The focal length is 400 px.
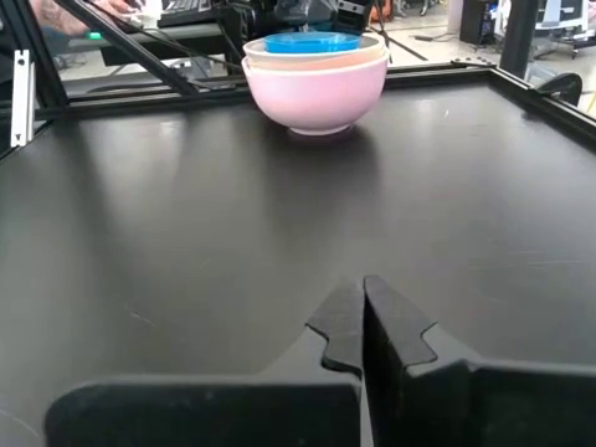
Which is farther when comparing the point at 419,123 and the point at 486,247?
the point at 419,123

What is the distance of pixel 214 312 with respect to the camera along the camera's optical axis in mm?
264

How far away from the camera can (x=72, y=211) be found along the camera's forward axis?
0.393 metres

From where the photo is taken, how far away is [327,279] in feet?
0.930

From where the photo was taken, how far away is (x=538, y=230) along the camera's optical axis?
30.8 centimetres

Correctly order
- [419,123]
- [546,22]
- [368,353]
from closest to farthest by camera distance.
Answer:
1. [368,353]
2. [419,123]
3. [546,22]

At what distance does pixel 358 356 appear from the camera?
63 mm

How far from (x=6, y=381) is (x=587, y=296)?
1.140ft

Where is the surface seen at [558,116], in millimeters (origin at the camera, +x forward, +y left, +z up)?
(501, -329, 136)

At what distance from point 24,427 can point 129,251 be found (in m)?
0.150

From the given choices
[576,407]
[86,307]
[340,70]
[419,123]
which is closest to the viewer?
[576,407]

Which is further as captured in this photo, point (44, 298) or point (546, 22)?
point (546, 22)

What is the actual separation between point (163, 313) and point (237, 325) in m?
0.053

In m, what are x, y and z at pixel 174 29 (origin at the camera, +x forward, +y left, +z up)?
(0.747, 0.226, 0.356)

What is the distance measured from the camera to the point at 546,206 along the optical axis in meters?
0.338

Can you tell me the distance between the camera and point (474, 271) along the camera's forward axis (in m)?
0.274

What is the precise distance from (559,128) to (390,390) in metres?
0.524

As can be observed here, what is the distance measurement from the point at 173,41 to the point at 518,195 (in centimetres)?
64.9

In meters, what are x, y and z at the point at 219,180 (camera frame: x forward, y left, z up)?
(0.428, 0.082, 0.045)

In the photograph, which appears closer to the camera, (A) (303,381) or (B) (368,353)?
(A) (303,381)

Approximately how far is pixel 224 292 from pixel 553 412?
25.7 cm

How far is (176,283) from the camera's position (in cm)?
29.2

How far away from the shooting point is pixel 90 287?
0.972 ft
